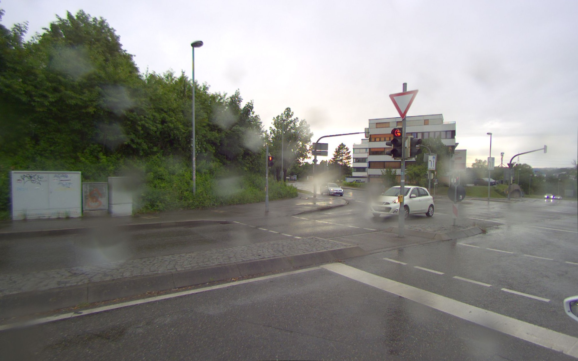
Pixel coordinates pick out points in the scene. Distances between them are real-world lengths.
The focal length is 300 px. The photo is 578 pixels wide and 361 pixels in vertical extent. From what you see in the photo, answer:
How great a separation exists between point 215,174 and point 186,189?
4.41m

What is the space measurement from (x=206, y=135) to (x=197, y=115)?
5.73 ft

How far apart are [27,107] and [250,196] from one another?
11.6 meters

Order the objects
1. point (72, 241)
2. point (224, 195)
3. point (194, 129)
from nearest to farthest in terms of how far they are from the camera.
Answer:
1. point (72, 241)
2. point (224, 195)
3. point (194, 129)

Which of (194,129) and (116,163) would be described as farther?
(194,129)

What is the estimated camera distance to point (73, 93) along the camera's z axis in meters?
12.4

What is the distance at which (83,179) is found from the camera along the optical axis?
459 inches

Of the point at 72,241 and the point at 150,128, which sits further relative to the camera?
the point at 150,128

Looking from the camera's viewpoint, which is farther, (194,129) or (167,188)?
(194,129)

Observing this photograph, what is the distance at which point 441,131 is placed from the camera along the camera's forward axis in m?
70.1

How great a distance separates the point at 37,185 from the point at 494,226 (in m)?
16.2

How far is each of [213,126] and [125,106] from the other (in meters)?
7.84

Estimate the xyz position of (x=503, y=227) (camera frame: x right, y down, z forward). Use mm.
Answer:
(7634, 1557, 10675)

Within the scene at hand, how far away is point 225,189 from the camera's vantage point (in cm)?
1752

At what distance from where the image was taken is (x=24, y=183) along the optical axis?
9.62 m

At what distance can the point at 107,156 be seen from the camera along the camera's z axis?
13.8 metres

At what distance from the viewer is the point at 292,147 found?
45.7m

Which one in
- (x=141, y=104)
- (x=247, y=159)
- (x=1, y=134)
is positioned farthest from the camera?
(x=247, y=159)

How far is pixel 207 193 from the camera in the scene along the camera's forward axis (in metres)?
16.1

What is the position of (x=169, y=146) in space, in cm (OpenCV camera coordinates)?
(-733, -208, 1780)

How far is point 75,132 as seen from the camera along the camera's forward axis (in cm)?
1357

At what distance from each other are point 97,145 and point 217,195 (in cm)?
614

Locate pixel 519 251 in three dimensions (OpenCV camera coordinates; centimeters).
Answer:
(509, 148, 661)
